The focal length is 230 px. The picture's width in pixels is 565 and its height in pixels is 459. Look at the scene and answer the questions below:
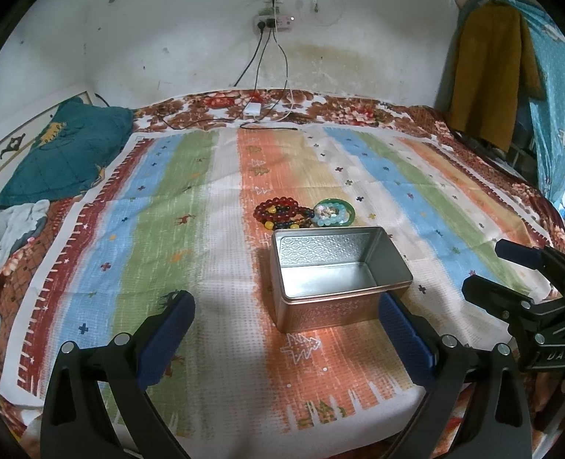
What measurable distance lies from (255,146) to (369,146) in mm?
385

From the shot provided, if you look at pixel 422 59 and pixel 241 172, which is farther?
pixel 422 59

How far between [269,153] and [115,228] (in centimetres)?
41.0

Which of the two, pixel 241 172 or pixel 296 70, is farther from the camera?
pixel 296 70

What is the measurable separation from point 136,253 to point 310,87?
109.0 cm

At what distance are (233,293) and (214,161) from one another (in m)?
0.378

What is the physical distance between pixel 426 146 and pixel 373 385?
3.367 ft

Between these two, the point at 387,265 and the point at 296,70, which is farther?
the point at 296,70

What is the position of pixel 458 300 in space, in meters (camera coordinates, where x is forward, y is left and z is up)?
(0.246, -0.258, -0.105)

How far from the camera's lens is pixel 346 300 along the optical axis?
7.70 inches

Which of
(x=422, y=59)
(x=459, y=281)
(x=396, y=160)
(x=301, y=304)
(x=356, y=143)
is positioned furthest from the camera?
(x=422, y=59)

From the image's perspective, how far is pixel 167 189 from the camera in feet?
1.401

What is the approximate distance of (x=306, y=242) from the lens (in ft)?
0.872

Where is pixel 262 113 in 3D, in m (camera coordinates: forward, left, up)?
(0.846, 0.085, 0.480)

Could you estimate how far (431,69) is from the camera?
2.999 feet

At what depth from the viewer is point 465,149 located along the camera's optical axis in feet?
2.836

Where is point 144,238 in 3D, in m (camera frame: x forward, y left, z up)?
(0.316, 0.223, -0.015)

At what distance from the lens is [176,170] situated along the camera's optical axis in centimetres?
48.9

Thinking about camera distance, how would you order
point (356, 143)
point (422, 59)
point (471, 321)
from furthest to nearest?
point (422, 59) → point (356, 143) → point (471, 321)

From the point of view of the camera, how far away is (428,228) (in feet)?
1.256

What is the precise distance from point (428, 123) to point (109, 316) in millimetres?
1457

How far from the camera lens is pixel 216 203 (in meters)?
0.393

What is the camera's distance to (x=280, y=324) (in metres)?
0.217
